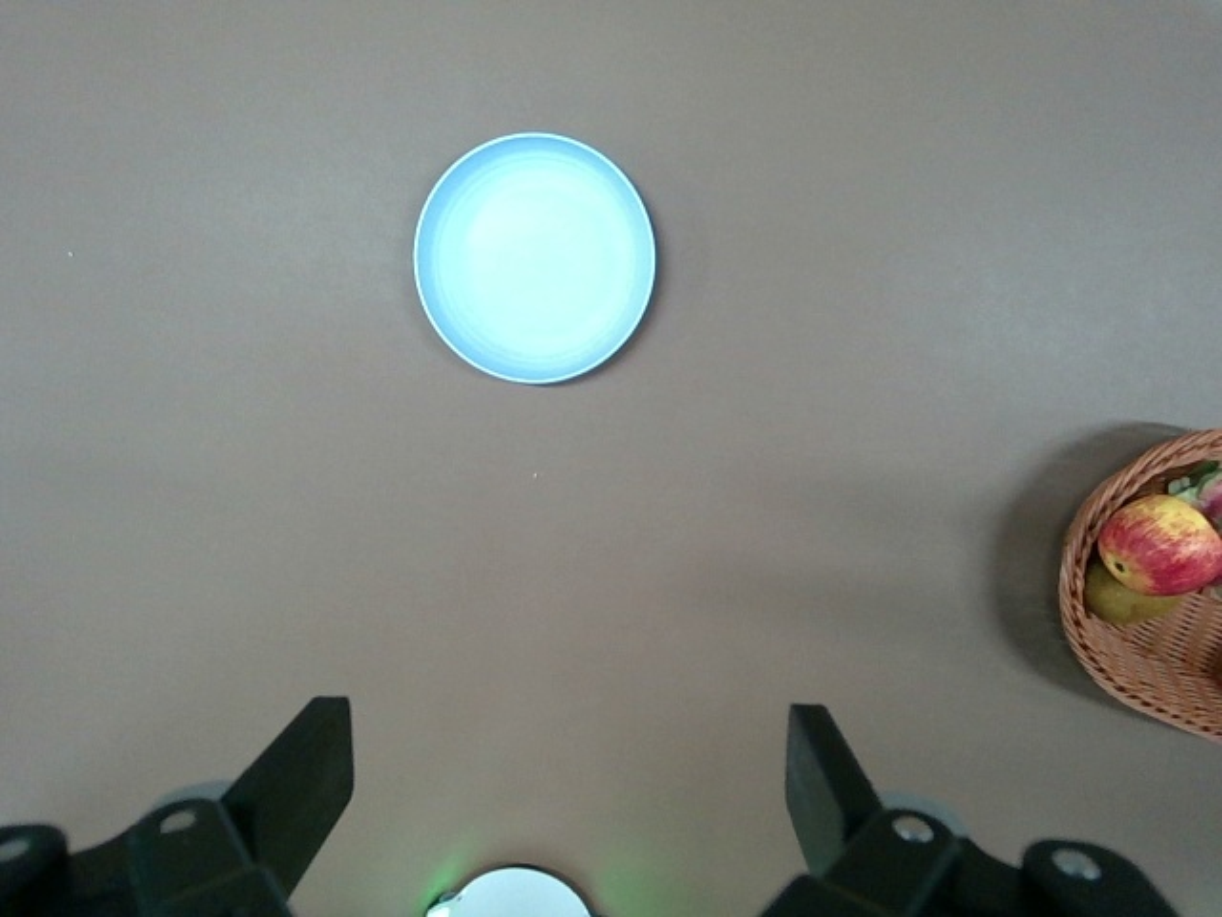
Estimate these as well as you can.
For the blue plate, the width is 200 millimetres.
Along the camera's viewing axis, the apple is 522 millimetres out.
